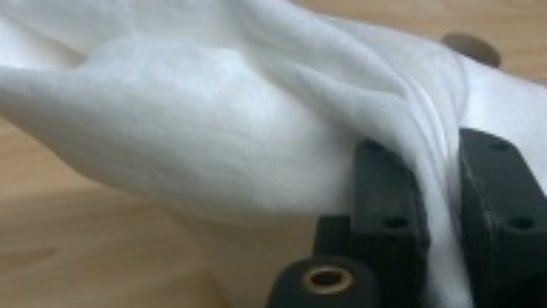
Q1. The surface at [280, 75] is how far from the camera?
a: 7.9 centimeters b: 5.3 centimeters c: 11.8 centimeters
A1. c: 11.8 centimeters

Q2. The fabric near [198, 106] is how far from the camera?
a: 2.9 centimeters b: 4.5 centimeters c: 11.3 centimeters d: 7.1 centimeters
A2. c: 11.3 centimeters

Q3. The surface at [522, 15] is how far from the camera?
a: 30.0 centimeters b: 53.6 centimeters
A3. b: 53.6 centimeters

